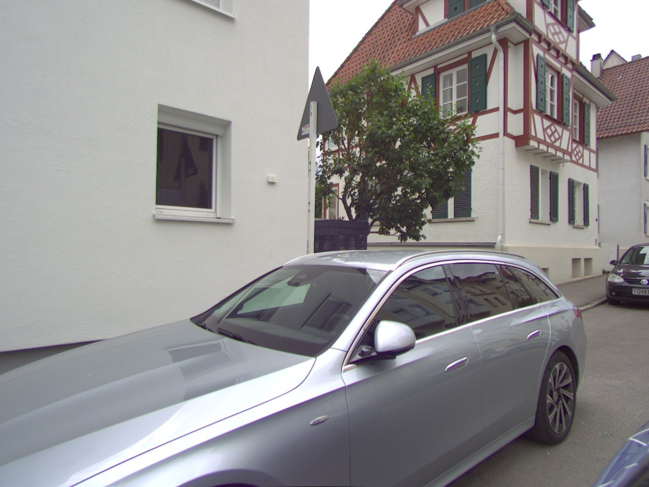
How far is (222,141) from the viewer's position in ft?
18.7

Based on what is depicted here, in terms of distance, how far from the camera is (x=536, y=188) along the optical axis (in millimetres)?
12541

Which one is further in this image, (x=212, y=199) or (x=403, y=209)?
(x=403, y=209)

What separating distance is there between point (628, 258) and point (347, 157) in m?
7.84

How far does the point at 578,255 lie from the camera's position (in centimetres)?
1437

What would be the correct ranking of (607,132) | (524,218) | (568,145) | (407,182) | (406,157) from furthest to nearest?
(607,132) → (568,145) → (524,218) → (406,157) → (407,182)

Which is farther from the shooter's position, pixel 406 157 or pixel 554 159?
pixel 554 159

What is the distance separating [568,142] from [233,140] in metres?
12.0

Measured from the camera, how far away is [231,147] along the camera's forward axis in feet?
18.0

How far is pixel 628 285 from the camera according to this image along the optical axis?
9491mm

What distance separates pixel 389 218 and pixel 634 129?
19.5 metres

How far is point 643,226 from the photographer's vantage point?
20.9 meters

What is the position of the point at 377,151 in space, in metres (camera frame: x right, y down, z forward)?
(0.97, -1.65, 7.48)

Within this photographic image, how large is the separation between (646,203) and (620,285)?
15.0m

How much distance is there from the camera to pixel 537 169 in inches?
492

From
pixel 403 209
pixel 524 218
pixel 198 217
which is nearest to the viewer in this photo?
pixel 198 217

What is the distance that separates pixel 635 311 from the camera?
885 cm

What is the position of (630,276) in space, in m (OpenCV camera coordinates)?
(7.13, 0.73, 9.52)

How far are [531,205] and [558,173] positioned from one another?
7.56ft

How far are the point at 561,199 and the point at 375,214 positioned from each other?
893 cm

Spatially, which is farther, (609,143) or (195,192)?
(609,143)

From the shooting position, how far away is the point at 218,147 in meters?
5.65

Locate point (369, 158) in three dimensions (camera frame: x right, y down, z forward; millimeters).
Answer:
(801, -1469, 7203)
